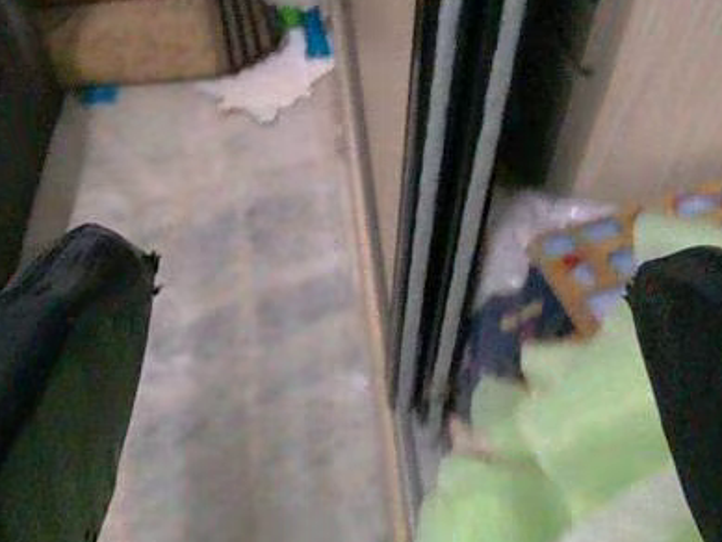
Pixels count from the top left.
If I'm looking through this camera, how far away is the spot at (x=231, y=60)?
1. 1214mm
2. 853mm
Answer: 1
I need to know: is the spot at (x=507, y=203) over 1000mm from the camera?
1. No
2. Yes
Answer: 1
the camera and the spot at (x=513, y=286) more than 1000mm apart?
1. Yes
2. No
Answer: 2
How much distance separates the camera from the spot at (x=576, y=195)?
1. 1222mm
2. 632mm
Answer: 2
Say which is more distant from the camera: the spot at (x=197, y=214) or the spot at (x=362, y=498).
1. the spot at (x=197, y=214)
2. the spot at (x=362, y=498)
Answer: 1
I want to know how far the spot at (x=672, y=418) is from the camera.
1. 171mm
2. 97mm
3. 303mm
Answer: 2
